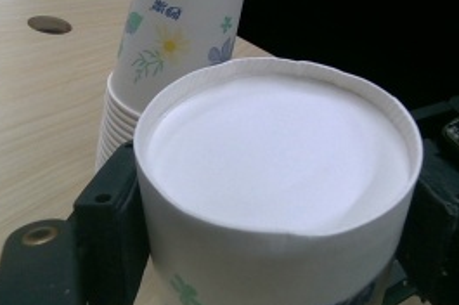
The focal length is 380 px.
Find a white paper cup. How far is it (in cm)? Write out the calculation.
Position in the image: (177, 40)
Edges: (126, 18), (233, 47)
Apparent size = √((233 - 126)² + (47 - 18)²) = 111 px
Real size ≈ 5.8 cm
Distance from the camera = focal length × real size / apparent size = 380 × 5.8 / 111 = 19.9 cm
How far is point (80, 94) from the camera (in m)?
0.37
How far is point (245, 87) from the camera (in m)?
0.09
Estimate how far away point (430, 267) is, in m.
0.08
